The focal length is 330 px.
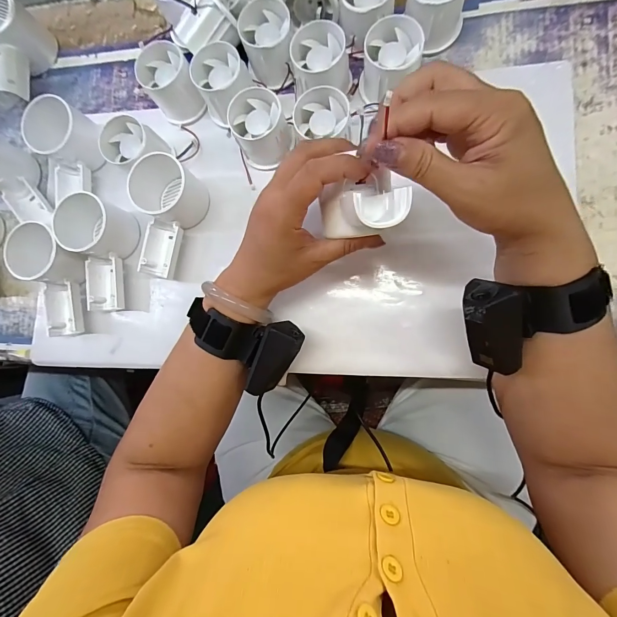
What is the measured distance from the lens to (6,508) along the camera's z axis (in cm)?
44.4

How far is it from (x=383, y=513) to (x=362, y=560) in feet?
0.10

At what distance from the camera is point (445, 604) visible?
179 millimetres

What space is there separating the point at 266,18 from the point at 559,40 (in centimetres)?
27.5

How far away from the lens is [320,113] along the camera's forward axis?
30.3 cm

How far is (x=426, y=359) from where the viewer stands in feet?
1.02

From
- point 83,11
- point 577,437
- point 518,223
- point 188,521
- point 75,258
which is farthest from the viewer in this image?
point 83,11

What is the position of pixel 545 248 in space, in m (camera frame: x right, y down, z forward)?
(0.142, -0.036, 0.198)

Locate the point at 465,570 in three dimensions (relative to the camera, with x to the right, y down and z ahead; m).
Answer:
(0.092, 0.153, 0.192)

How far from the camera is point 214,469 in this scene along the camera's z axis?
1.751 feet

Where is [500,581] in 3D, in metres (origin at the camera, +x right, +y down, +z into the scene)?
(0.108, 0.154, 0.186)

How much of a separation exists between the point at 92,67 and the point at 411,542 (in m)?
0.57

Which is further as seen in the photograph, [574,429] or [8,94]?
[8,94]

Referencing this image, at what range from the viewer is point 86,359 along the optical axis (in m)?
0.36

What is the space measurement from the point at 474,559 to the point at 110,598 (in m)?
0.22

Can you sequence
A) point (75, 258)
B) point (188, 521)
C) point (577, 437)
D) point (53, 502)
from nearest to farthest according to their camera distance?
1. point (577, 437)
2. point (188, 521)
3. point (75, 258)
4. point (53, 502)

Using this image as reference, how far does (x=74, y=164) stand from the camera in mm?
356

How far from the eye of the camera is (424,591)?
184 mm

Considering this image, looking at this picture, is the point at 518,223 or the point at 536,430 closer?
the point at 518,223

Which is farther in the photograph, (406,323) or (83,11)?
(83,11)

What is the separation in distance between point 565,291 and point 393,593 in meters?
0.20

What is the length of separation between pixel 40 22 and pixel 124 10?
0.352 ft

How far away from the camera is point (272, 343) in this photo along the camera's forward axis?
0.28 metres
